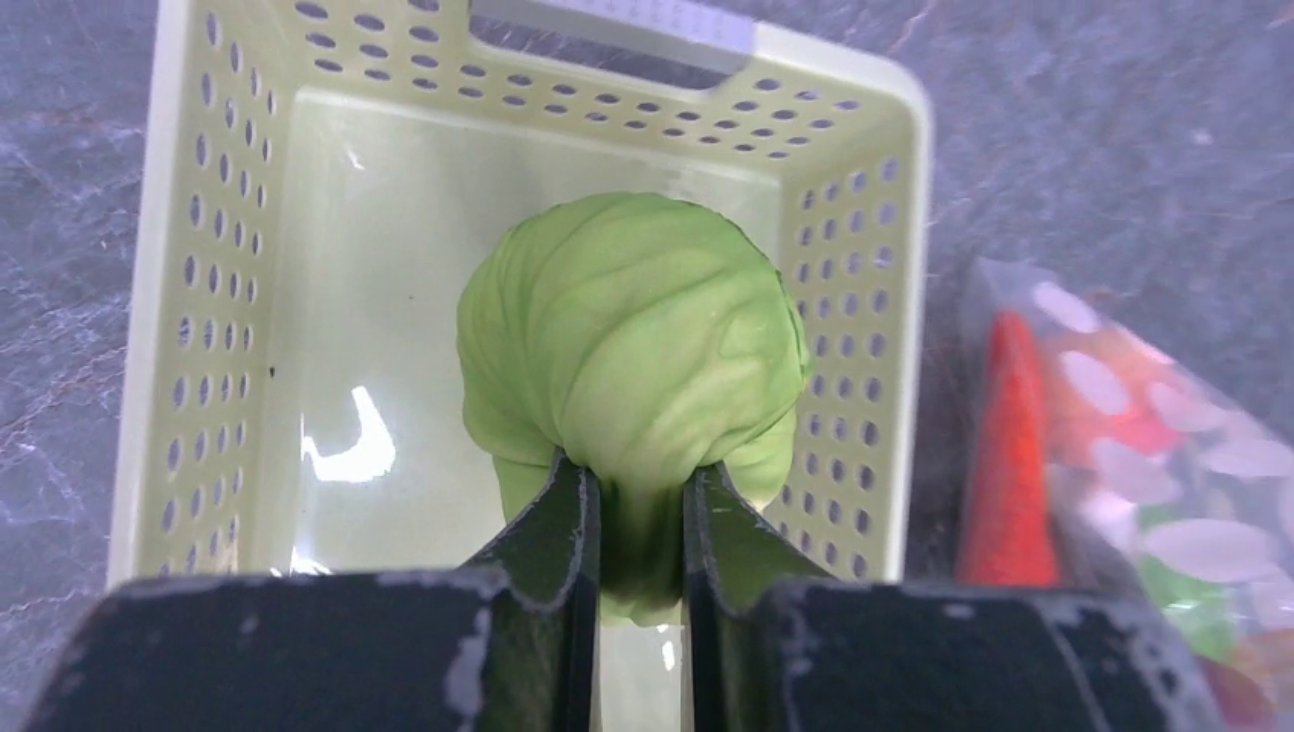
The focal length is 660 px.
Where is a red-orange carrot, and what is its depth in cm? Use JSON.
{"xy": [1009, 552], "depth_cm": 25.6}
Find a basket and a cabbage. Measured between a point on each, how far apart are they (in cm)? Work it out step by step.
Basket: pixel (365, 138), depth ≈ 23.1 cm
Cabbage: pixel (635, 359), depth ≈ 10.9 cm
Gap across the image ≈ 12.7 cm
Depth gap = 23.1 - 10.9 = 12.2 cm
Straight-line distance = sqrt(gap across the image^2 + depth gap^2) = sqrt(12.7^2 + 12.2^2) = 17.6 cm
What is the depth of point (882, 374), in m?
0.213
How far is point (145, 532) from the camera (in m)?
0.148
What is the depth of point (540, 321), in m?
0.119
